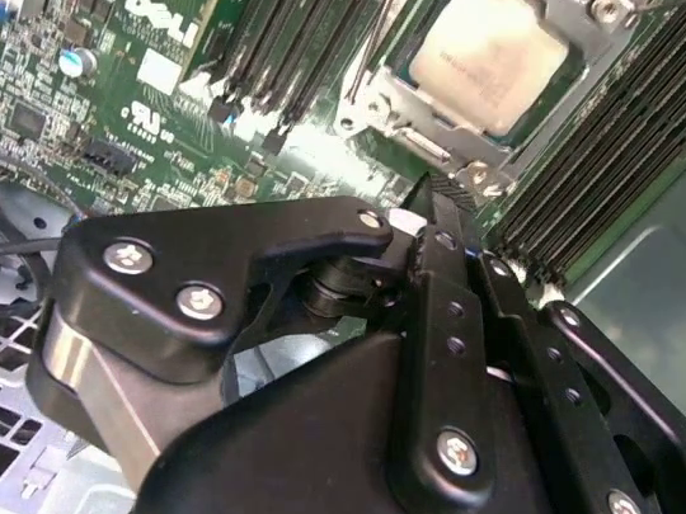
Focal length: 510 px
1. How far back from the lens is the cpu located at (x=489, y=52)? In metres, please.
0.170 m
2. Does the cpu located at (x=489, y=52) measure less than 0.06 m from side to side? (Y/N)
Y
